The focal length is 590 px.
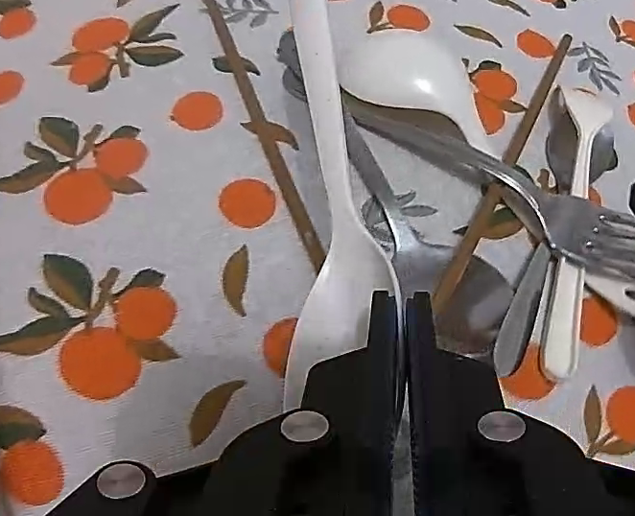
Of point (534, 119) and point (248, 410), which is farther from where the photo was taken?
point (534, 119)

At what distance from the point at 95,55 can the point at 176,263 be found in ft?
0.373

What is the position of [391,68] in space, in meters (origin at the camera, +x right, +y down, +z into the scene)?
(0.029, -0.077, 0.229)

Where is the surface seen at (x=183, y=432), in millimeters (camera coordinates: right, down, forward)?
(-41, 53, 172)

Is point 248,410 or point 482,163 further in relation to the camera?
point 482,163

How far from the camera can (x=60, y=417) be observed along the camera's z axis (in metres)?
0.169

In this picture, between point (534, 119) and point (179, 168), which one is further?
point (534, 119)

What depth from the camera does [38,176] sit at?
209 mm

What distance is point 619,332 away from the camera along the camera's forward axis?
196mm

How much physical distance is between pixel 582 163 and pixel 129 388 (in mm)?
187

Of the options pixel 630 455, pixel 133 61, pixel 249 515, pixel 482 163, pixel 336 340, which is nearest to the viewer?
pixel 249 515

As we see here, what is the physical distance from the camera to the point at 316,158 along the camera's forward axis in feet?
0.735

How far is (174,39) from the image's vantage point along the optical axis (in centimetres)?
25.0

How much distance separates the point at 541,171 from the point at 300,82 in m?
0.108

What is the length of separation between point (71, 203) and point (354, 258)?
119 millimetres

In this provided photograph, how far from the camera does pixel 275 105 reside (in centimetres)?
23.6

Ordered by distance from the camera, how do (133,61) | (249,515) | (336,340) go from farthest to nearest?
(133,61) > (336,340) > (249,515)

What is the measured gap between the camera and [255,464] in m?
0.079

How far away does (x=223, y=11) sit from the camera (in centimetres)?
26.2

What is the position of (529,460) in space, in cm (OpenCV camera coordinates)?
(2.8, 2.9, 7.5)

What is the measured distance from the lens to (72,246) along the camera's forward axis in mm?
198

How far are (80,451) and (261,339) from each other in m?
0.069

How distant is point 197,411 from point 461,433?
0.109 meters
